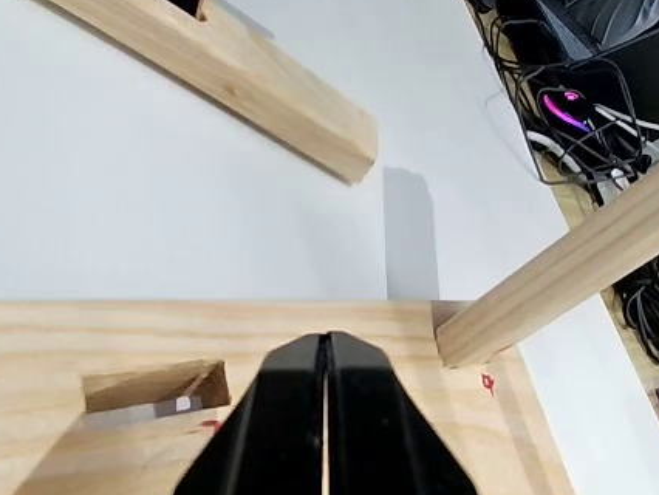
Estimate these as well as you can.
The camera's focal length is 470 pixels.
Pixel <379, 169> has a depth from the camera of 27.8 centimeters.
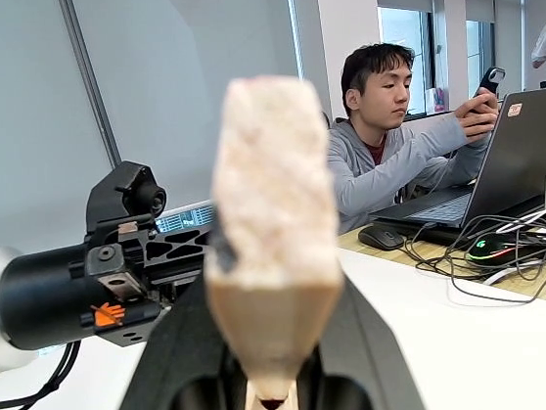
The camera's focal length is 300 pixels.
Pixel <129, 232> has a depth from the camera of 14.0 centimeters.
